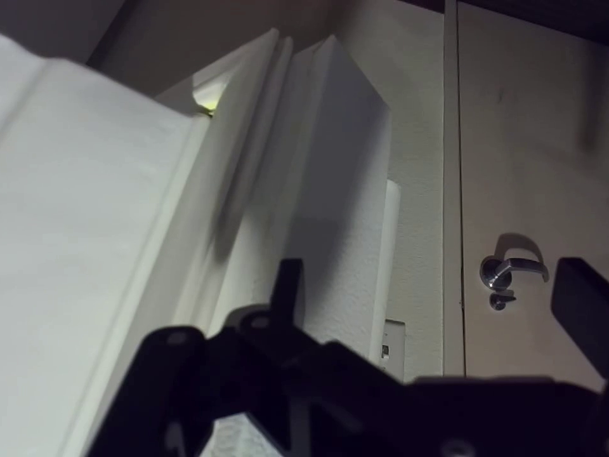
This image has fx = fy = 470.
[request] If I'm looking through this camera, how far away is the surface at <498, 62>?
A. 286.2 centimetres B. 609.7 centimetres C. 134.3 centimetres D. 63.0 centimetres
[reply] C
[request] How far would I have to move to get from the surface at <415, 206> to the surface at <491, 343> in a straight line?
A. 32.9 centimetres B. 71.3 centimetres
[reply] A
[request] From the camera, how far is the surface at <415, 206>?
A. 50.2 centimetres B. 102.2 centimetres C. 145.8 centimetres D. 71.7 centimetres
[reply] B
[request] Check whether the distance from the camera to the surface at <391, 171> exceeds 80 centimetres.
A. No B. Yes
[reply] B
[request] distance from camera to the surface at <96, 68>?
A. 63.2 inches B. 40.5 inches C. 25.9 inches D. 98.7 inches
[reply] B
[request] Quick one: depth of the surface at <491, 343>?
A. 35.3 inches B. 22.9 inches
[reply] A
